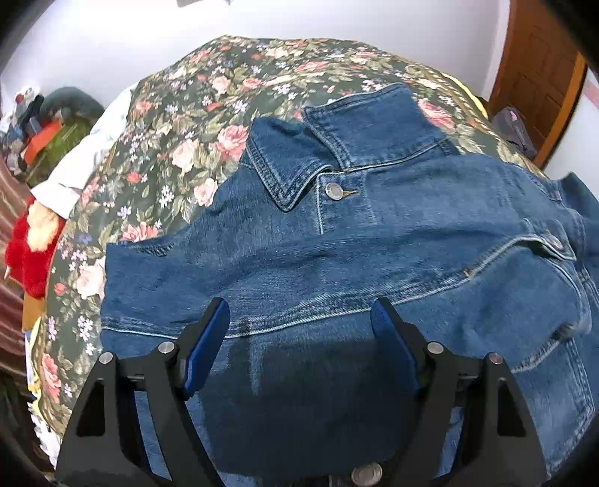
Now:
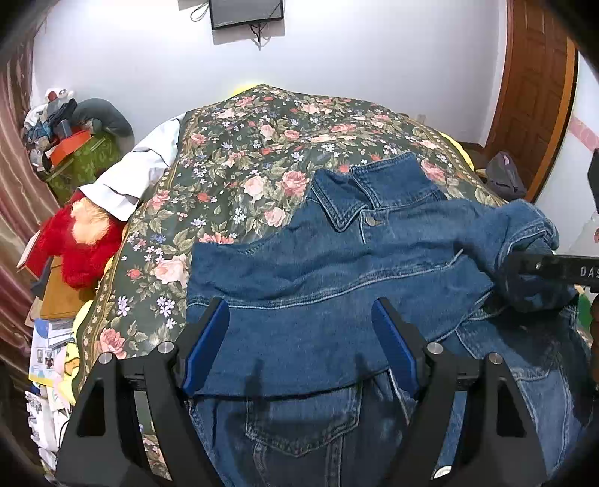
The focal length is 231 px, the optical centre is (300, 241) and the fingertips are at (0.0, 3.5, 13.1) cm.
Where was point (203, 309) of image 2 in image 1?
[110, 335]
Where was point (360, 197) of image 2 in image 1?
[321, 153]
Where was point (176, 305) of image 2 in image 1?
[94, 325]
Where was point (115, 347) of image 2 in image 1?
[52, 374]
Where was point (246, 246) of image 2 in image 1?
[160, 242]
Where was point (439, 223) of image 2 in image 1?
[450, 193]
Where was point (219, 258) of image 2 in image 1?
[128, 264]
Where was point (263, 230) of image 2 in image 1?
[191, 213]
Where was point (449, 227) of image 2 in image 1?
[468, 200]
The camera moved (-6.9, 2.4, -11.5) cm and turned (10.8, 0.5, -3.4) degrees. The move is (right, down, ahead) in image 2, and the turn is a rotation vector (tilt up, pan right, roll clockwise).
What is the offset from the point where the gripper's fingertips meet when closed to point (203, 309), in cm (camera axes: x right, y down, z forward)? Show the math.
In image 1: (110, 335)
Lens distortion: too large to triangulate
Depth ~ 24.0 cm
Right of the camera ~ -11.2 cm
Down from the camera ~ 7.8 cm
Offset = (right, down, depth) - fingertips = (-11.2, 7.8, 24.0) - (0.0, 3.5, 13.1) = (-11.2, 4.3, 10.9) cm
Between the fingers? no
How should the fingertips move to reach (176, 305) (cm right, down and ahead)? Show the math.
In image 1: (94, 325)
Lens distortion: too large to triangulate
Depth ~ 25.0 cm
Right of the camera ~ -15.4 cm
Down from the camera ~ 7.9 cm
Offset = (right, down, depth) - fingertips = (-15.4, 7.9, 25.0) - (0.0, 3.5, 13.1) = (-15.4, 4.4, 11.9) cm
Between the fingers? no
